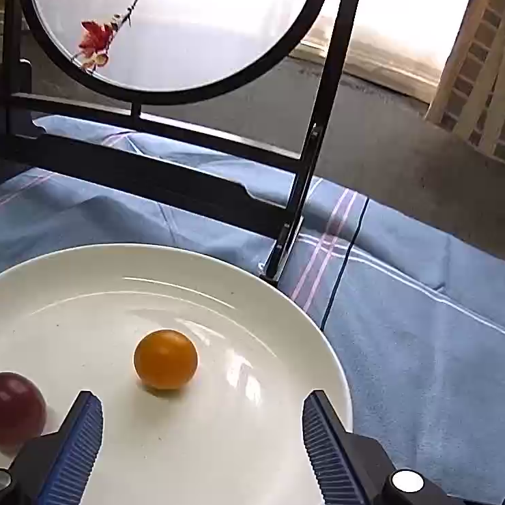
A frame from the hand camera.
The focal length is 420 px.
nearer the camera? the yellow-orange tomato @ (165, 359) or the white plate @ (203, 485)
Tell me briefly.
The nearer one is the white plate.
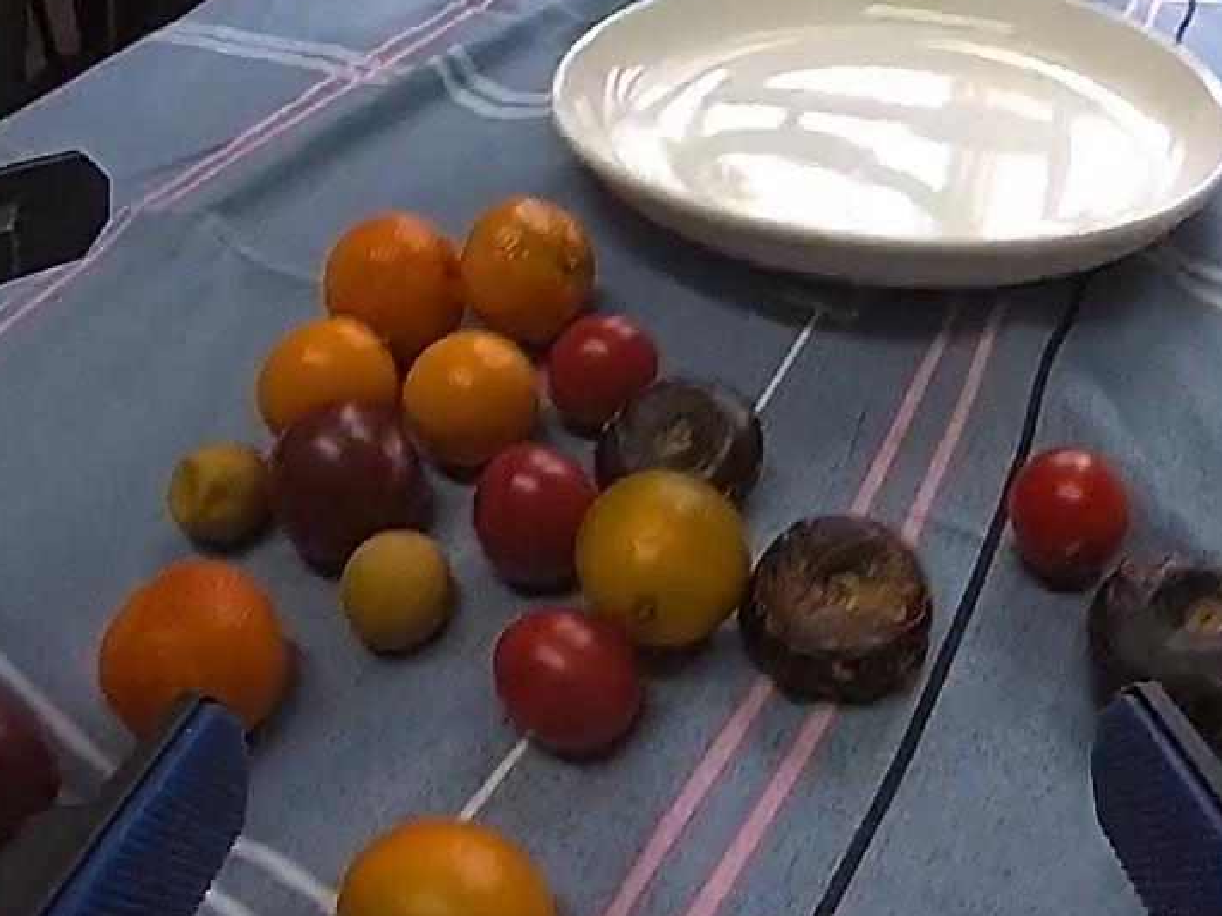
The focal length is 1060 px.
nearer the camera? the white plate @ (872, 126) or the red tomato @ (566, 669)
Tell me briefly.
The nearer one is the red tomato.
